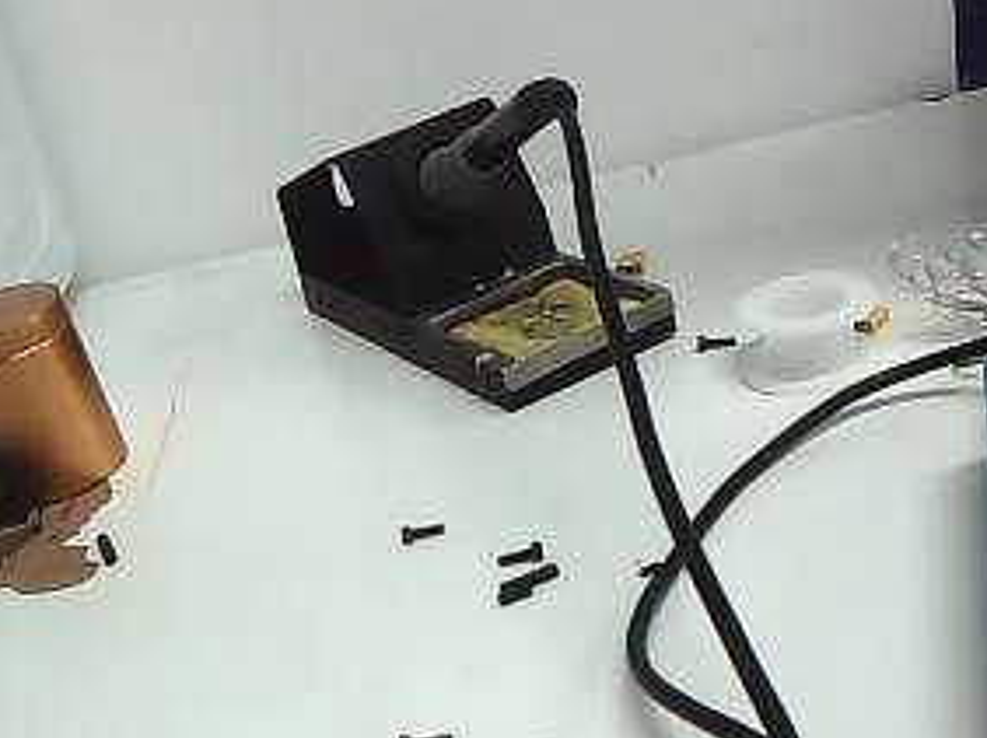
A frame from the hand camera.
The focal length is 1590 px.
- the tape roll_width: 4.0 centimeters
